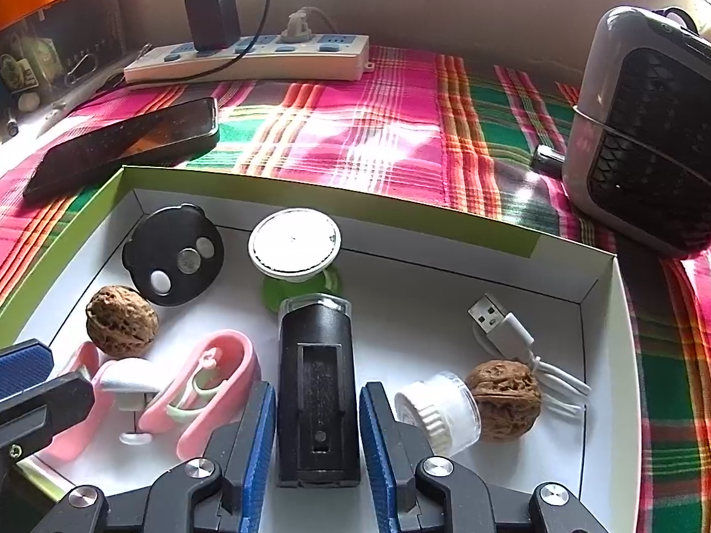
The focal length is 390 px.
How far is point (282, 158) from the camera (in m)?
0.231
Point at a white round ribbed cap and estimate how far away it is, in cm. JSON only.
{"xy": [441, 403], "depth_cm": 10.8}
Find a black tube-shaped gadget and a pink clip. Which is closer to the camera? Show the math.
Black tube-shaped gadget: at (317, 415), depth ≈ 11.3 cm
Pink clip: at (219, 375), depth ≈ 13.3 cm
Depths: 11.3 < 13.3
Closer to the camera: black tube-shaped gadget
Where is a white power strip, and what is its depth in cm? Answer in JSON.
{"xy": [328, 55], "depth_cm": 29.3}
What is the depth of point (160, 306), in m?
0.158
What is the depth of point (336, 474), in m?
0.106
